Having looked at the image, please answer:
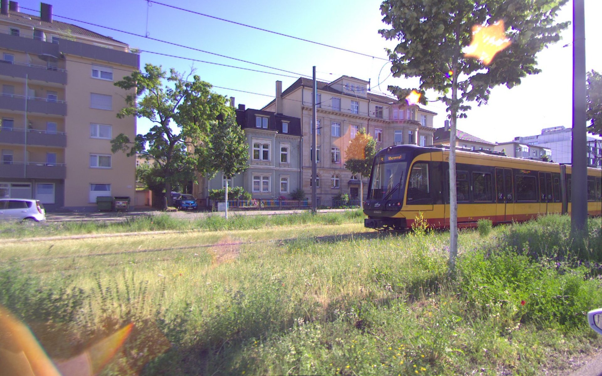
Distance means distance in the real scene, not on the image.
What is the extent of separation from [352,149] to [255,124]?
62.6 ft

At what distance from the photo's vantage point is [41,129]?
28.6m

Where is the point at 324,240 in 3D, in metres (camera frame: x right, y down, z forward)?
(0.61, 1.42, 9.05)

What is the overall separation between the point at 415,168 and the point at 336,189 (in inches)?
1366

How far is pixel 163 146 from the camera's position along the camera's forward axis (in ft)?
106

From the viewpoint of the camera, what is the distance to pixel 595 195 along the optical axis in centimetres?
2038

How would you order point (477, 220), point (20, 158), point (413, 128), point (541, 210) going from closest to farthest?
point (477, 220), point (541, 210), point (20, 158), point (413, 128)

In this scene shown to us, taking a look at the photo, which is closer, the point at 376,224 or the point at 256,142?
the point at 376,224

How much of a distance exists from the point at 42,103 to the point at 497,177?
35.4 metres

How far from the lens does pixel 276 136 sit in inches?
1605

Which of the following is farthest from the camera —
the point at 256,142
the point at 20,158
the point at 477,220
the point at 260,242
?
the point at 256,142

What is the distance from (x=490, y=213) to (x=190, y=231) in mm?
12943

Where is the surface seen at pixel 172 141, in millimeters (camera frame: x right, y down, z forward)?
(-13553, -4871, 32037)

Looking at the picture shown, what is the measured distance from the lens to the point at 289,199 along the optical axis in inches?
1506

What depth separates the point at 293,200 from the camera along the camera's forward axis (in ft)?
125

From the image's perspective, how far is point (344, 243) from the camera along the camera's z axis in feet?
27.2

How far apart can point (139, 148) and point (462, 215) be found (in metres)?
25.4

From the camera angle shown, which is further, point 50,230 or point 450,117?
point 50,230

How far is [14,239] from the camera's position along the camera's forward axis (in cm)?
972

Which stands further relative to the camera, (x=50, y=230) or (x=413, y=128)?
(x=413, y=128)

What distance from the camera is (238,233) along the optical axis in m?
10.6

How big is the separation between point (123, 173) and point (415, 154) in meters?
29.2

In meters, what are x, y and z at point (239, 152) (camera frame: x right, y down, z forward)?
(-3.53, -2.02, 17.04)
